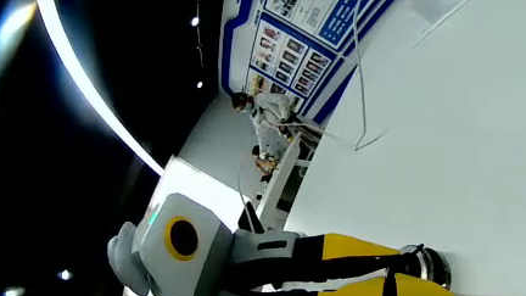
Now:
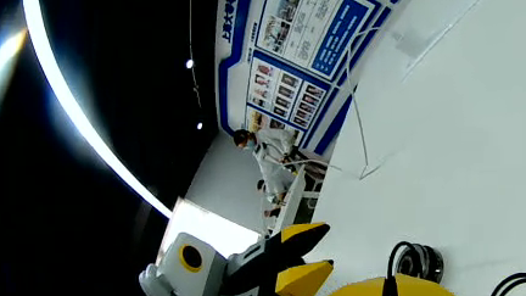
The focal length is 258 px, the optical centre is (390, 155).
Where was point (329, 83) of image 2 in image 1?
[335, 52]
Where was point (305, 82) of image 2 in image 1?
[310, 49]
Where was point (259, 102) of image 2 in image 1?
[262, 66]
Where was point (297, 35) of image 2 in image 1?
[308, 1]
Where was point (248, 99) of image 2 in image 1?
[252, 61]
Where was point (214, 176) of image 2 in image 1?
[210, 137]
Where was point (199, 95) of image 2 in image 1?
[201, 54]
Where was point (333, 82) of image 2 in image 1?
[339, 52]
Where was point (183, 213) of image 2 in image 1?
[175, 172]
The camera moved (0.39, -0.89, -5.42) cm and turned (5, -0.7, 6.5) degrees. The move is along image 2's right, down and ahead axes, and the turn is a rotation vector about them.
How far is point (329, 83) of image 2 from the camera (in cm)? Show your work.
In image 1: (335, 52)
Lens distortion: too large to triangulate
Depth by eye ≈ 286.7 cm
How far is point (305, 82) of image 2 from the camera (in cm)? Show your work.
In image 1: (310, 49)
Lens distortion: too large to triangulate
Depth by eye ≈ 289.4 cm
